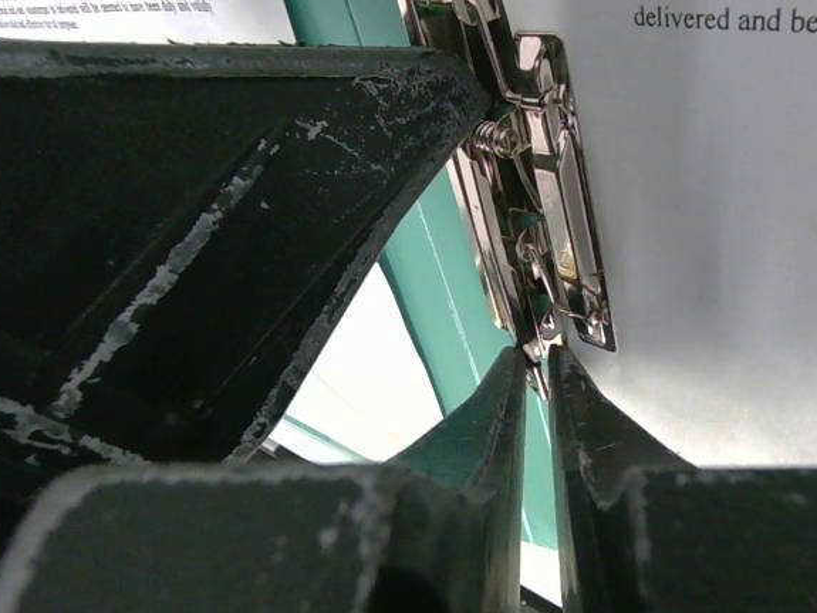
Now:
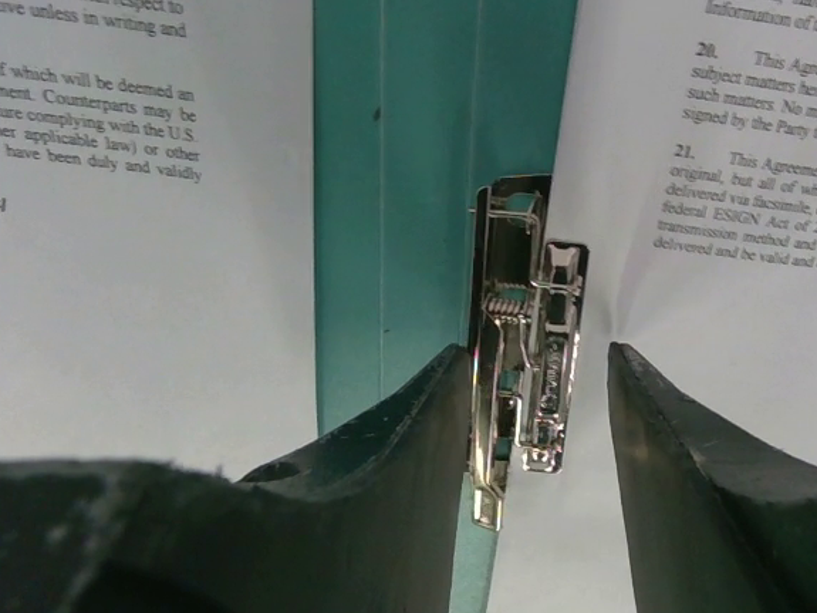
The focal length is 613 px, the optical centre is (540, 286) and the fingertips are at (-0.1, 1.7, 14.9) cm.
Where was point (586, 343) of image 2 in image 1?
[596, 177]
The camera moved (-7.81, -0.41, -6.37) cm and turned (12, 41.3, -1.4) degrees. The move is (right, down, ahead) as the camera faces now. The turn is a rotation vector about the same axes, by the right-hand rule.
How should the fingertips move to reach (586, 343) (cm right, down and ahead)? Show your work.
Same point in image 1: (596, 177)
Lens distortion: small
With the camera's turn undone = (596, 177) rotated by (-12, -41.3, 1.4) degrees = (97, 298)
Parallax in x = 97 − 586 = -489 px
Pixels from centre = 97 − 540 = -443 px
Depth = (focal length × move right − pixels from centre × move ahead) ÷ parallax = (613 × (-7.81) − (-443) × (-6.37)) ÷ (-489) = (-4787.53 − 2821.91) ÷ (-489) = -7609.44 ÷ (-489) = 15.6 cm
Right of the camera = (x − centre x) × depth ÷ focal length = (586 − 540) × 15.6 ÷ 613 = 1.2 cm
Down from the camera = (y − centre y) × depth ÷ focal length = (343 − 286) × 15.6 ÷ 613 = 1.5 cm
From the fingertips = (right, down, depth) − fingertips = (1.2, 1.5, 15.6) − (-0.1, 1.7, 14.9) = (1.3, -0.2, 0.7) cm
Between the fingers? maybe
